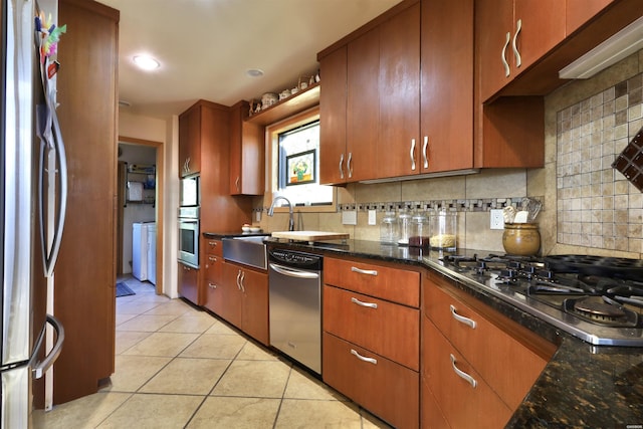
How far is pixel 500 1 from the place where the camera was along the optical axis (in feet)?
4.14

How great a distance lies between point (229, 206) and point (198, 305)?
1.20m

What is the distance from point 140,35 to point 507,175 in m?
2.62

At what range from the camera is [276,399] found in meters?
1.72

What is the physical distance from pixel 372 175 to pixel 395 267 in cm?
72

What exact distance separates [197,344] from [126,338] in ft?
2.25

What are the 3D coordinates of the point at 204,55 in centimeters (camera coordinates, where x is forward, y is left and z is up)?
(240, 95, 129)

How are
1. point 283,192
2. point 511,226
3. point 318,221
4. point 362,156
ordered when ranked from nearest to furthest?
point 511,226, point 362,156, point 318,221, point 283,192

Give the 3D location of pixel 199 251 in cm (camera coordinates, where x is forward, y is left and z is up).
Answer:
(333, 137, -42)

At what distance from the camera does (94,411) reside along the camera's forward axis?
1.62 meters

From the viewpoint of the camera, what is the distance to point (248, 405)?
5.48ft

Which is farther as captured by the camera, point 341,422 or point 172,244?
point 172,244

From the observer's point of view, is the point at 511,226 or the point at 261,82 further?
the point at 261,82

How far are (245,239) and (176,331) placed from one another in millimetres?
1111

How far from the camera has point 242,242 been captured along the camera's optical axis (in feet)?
8.41

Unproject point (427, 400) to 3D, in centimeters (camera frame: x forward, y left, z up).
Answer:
(127, -46, -80)

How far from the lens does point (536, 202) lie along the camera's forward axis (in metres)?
1.51

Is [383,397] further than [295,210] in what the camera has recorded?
No

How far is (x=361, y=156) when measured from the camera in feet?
6.52

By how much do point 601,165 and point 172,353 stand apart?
9.32 feet

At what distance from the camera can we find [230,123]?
3504mm

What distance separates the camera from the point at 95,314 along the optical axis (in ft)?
5.81

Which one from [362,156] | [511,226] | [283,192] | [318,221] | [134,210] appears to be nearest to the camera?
[511,226]
